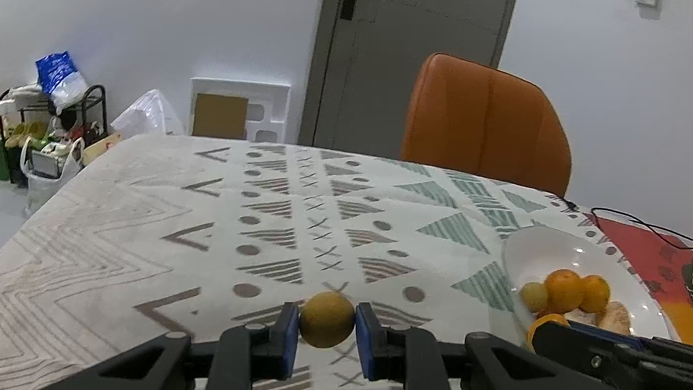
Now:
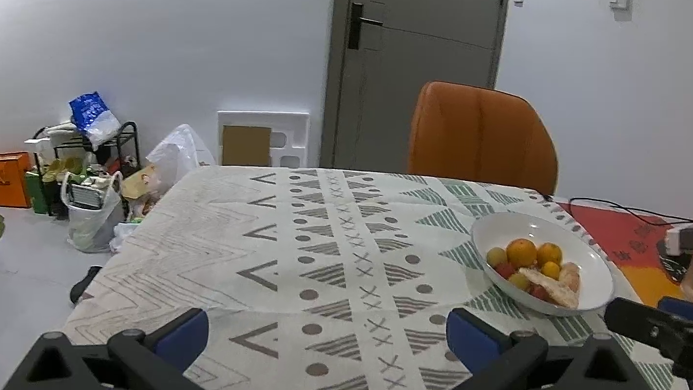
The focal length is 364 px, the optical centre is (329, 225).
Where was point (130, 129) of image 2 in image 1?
[98, 93]
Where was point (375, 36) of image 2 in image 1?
[372, 7]
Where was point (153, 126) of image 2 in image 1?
[123, 91]
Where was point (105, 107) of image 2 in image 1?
[73, 68]
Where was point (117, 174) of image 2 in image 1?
[78, 141]
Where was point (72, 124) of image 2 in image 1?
[38, 85]
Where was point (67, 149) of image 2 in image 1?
[34, 113]
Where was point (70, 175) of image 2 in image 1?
[31, 141]
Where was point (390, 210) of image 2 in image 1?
[382, 211]
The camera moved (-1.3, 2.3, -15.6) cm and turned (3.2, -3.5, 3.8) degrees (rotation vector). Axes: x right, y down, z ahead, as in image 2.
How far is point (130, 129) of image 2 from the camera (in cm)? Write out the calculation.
Match in image 1: (98, 93)
Lens distortion: too large to triangulate
Estimated depth ≈ 168.0 cm
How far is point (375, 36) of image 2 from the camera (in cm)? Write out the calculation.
Match in image 1: (372, 7)
Lens distortion: too large to triangulate
Estimated depth ≈ 156.8 cm
